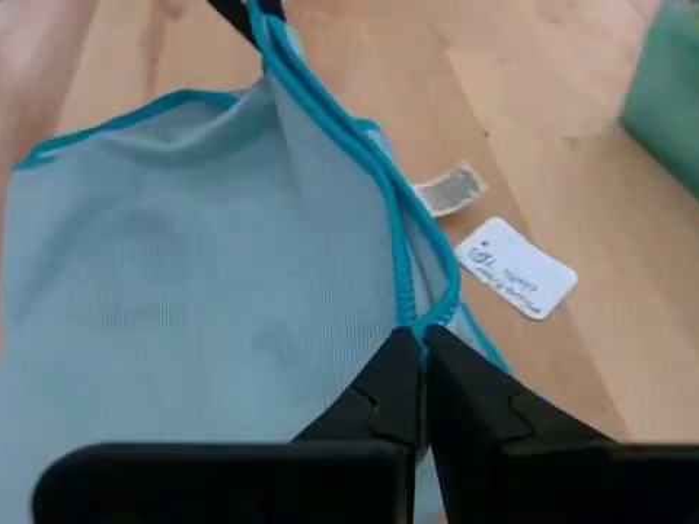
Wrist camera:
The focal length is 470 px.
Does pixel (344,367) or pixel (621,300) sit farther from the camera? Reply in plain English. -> Looking at pixel (344,367) and pixel (621,300), the one further back is pixel (621,300).
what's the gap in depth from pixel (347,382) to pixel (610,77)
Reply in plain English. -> From the viewpoint, pixel (610,77) is farther than pixel (347,382) by approximately 14.4cm.
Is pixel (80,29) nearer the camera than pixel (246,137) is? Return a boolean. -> false
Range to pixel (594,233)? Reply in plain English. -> Relative to the camera, pixel (594,233) sits at a depth of 22.7cm.
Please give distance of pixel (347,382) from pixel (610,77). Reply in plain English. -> Pixel (610,77) lies at a distance from pixel (347,382) of about 28.4cm.
